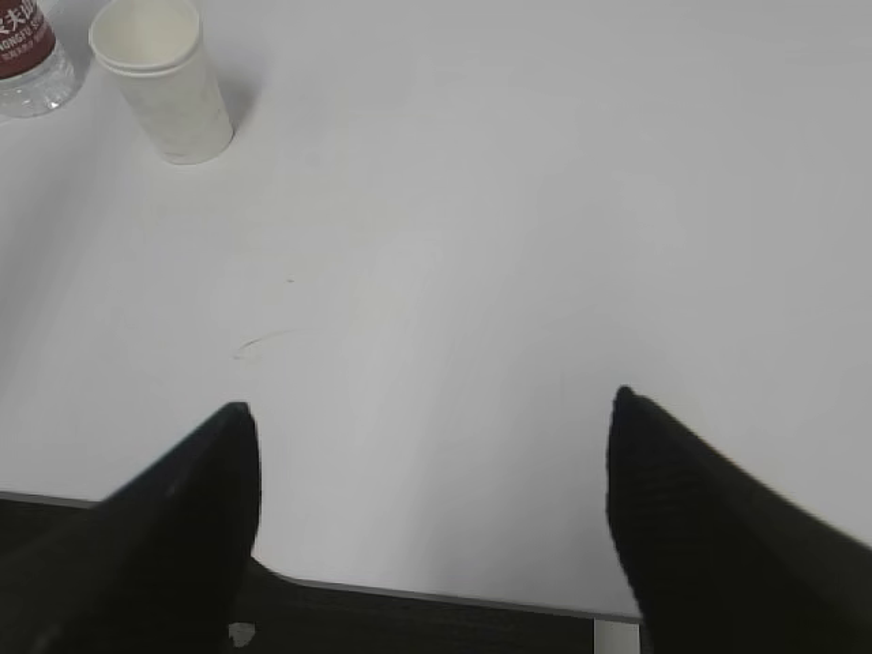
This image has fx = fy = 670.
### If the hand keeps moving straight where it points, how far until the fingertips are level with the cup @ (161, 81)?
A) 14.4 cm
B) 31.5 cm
B

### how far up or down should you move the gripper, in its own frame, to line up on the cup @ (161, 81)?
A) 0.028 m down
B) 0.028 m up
B

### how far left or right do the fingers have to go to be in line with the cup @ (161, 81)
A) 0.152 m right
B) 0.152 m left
B

